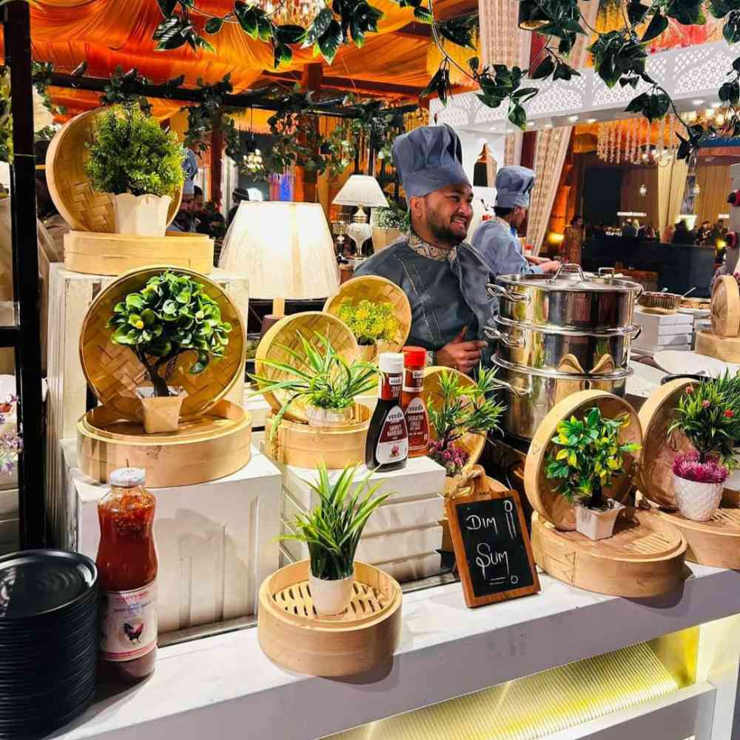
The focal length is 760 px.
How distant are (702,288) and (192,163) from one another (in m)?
4.34

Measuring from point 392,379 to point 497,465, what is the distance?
679 mm

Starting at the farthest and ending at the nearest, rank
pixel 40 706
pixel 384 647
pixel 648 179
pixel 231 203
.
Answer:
pixel 231 203 > pixel 648 179 > pixel 384 647 > pixel 40 706

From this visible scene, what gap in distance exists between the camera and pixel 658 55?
4633mm

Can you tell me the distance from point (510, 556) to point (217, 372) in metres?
0.69

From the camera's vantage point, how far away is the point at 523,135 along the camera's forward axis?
777cm

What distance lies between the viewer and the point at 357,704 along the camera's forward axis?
4.12ft

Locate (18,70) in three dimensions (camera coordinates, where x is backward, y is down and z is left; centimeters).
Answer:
(-131, -51, 60)

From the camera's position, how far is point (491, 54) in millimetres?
5977

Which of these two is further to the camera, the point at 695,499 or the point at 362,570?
the point at 695,499

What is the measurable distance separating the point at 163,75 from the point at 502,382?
1148 cm

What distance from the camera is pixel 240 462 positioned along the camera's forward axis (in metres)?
1.43

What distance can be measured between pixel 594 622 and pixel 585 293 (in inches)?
28.5

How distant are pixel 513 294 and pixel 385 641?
3.07 ft

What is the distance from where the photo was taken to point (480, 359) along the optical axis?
244 cm

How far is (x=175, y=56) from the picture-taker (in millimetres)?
10430

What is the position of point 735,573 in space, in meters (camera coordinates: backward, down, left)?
(-1.68, 0.45, -0.81)

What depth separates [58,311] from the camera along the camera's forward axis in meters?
1.58

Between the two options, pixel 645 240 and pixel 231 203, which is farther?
pixel 231 203

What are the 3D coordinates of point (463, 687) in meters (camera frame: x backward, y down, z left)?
(-1.38, 0.58, -0.17)

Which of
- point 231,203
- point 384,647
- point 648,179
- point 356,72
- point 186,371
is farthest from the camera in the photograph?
point 231,203

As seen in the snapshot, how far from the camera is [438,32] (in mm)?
1454
